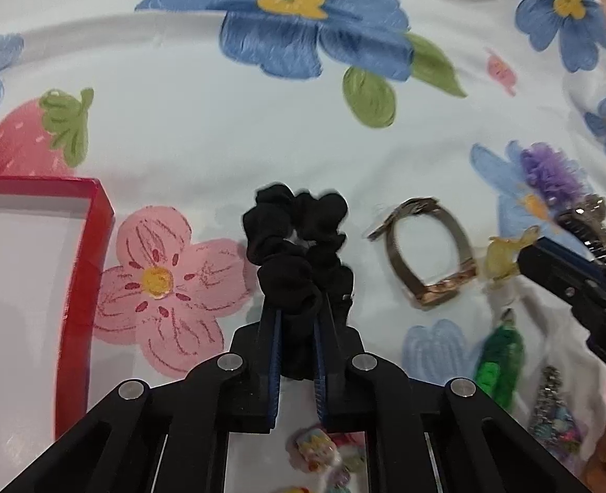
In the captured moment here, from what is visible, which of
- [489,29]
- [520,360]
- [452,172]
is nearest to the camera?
[520,360]

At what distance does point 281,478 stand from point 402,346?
0.086 meters

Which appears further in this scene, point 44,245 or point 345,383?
point 44,245

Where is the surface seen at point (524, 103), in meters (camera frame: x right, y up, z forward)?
(0.324, 0.197, 0.351)

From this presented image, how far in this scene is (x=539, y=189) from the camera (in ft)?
0.835

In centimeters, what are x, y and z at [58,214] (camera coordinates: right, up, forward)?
(-13.0, 1.4, 13.6)

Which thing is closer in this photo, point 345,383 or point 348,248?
point 345,383

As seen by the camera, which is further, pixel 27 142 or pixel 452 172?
pixel 452 172

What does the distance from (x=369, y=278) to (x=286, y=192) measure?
61 mm

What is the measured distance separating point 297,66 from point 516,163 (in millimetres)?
231

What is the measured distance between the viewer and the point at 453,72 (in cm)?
29.4

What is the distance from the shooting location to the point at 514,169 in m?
0.257

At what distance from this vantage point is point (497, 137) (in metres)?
0.273

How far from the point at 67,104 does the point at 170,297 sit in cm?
14.6

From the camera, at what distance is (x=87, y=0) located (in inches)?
6.80

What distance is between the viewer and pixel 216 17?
0.196 meters

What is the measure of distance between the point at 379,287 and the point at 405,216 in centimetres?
4.9

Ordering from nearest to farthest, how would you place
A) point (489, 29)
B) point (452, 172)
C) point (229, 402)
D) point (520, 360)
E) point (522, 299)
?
point (229, 402) < point (520, 360) < point (522, 299) < point (452, 172) < point (489, 29)

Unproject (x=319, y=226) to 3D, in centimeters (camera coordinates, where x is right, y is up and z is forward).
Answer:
(0.7, 0.8, 13.3)

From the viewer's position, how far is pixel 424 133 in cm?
22.7

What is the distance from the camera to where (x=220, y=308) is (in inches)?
5.50

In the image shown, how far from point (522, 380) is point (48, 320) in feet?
0.884

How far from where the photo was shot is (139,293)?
13.3 centimetres
